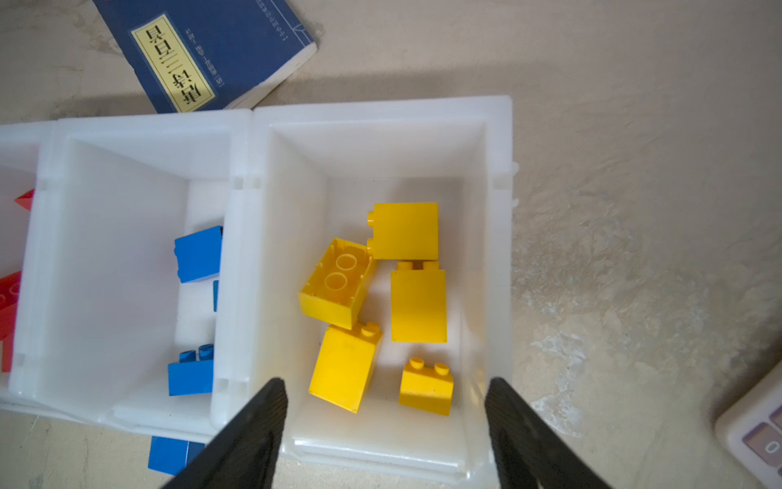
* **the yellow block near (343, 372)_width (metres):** 0.03
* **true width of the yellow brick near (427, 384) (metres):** 0.03
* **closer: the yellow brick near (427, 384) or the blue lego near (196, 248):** yellow brick
